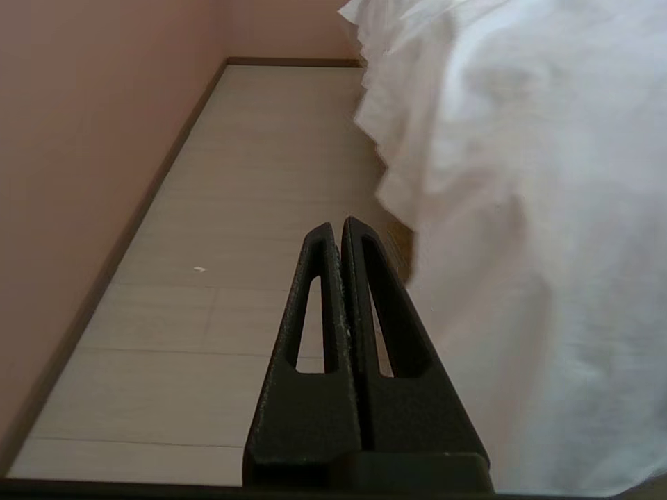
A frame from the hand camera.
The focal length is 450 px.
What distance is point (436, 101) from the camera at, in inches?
Around 19.6 in.

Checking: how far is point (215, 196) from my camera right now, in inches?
52.4 in, roughly.

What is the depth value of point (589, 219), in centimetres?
Its depth is about 33.2 cm.

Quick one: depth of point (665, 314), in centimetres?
That's 32.6 cm.

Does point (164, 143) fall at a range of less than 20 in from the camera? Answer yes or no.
no

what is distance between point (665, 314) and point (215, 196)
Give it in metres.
It comes to 1.179 m.

